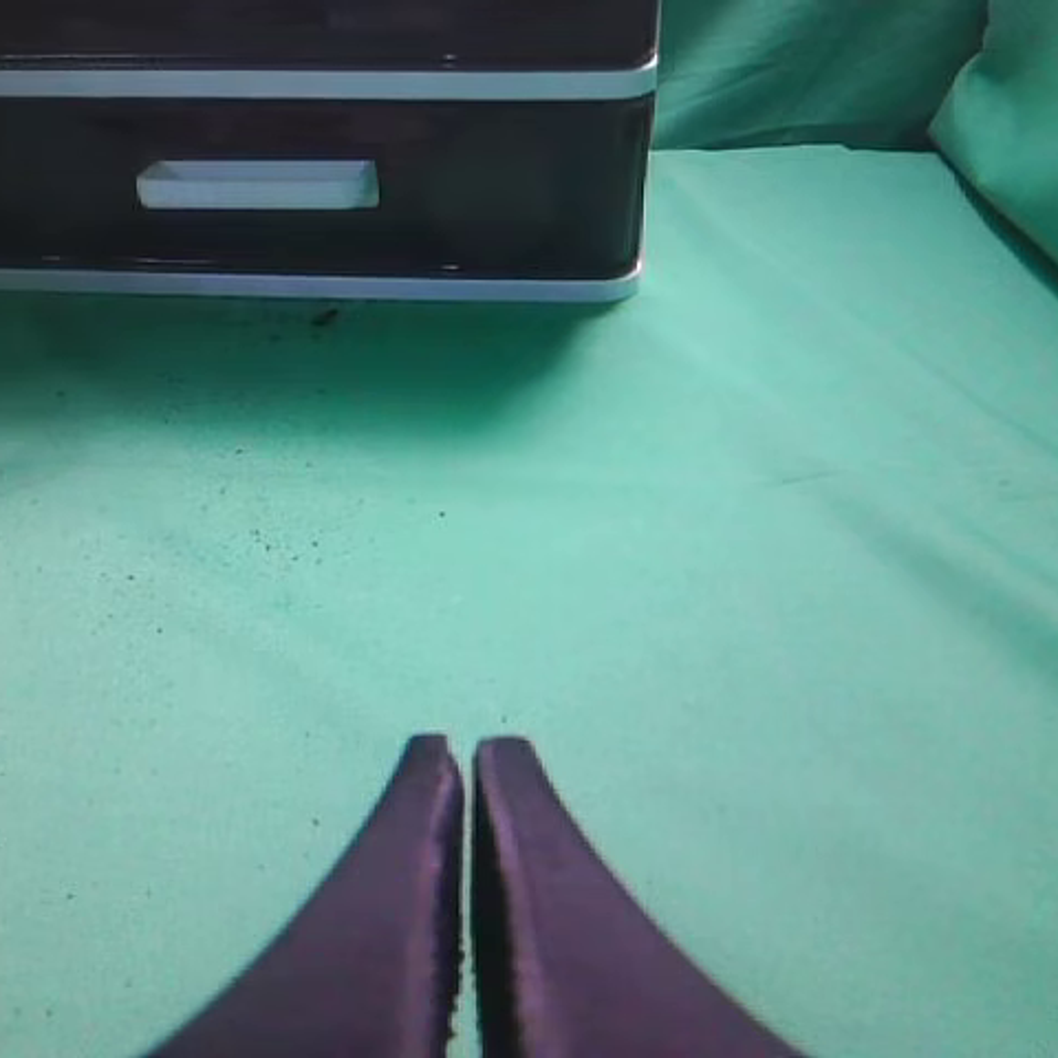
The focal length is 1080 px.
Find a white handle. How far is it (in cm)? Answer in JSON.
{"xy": [173, 186], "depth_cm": 45.0}
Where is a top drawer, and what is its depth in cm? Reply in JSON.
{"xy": [256, 34], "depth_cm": 43.8}
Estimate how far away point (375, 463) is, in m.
0.386
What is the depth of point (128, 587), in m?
0.336
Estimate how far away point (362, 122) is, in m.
0.453
